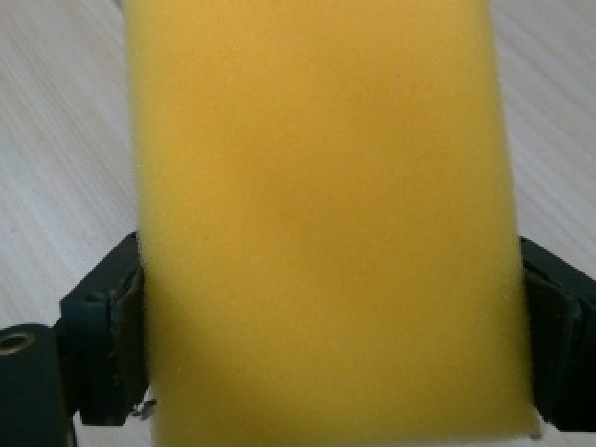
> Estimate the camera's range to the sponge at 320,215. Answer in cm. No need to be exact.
Somewhere near 7 cm.
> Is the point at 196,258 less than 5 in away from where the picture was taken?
Yes.
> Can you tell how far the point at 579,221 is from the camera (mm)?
Looks like 197 mm.
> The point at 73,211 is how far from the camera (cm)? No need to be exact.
Depth: 20 cm.
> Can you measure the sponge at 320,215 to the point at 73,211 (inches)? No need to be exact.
Just about 7 in.
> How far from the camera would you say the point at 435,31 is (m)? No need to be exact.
0.08 m, roughly.
